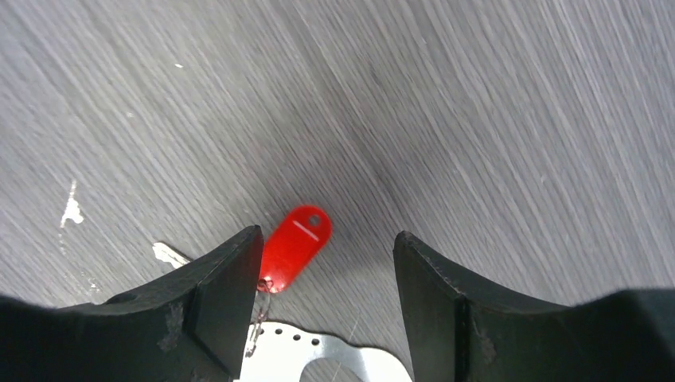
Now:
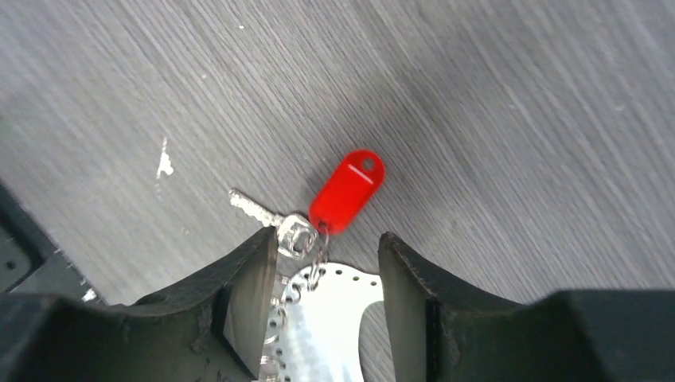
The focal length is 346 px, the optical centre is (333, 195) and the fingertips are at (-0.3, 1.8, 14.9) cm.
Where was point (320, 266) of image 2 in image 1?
[259, 326]
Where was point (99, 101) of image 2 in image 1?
out of view
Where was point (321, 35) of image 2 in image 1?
[270, 85]
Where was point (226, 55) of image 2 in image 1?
[158, 94]
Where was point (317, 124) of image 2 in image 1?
[261, 176]
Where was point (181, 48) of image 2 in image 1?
[101, 80]
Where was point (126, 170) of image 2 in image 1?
[17, 217]
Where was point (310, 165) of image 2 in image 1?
[252, 219]
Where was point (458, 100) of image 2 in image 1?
[406, 162]
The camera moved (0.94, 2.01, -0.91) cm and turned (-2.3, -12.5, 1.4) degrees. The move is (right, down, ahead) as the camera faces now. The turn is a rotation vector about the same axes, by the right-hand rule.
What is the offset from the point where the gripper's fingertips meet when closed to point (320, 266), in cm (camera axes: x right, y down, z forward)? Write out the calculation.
Same point in image 1: (259, 326)
Lens distortion: small
With the camera's turn undone = (259, 326) rotated by (2.3, 12.5, -1.4) degrees = (339, 309)
Shift in y = 309 - 266 = 43 px
Pixels from centre = 309 - 195 = 114 px
Depth = (focal length · move down - pixels from centre · move ahead) / shift = (346 · 2.01 - 114 · (-0.91)) / 43 = (695.46 - (-103.74)) / 43 = 799.2 / 43 = 18.6 cm
Right of the camera = (x - centre x) · depth / focal length = (320 - 333) · 18.6 / 346 = -0.7 cm
Down from the camera = (y - centre y) · depth / focal length = (266 - 195) · 18.6 / 346 = 3.8 cm
From the fingertips = (right, down, depth) - fingertips = (-0.7, 3.8, 18.6) - (-0.3, 1.8, 14.9) = (-0.4, 2.0, 3.7) cm
Between the fingers? no
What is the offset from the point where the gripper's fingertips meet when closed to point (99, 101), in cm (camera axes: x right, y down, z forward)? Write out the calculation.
Same point in image 1: out of view, so can't triangulate
Estimated depth ≈ 18.2 cm
Right of the camera ≈ -12.5 cm
Down from the camera ≈ -5.0 cm
From the fingertips = (right, down, depth) - fingertips = (-12.5, -5.0, 18.2) - (-0.3, 1.8, 14.9) = (-12.2, -6.8, 3.3) cm
Between the fingers? no
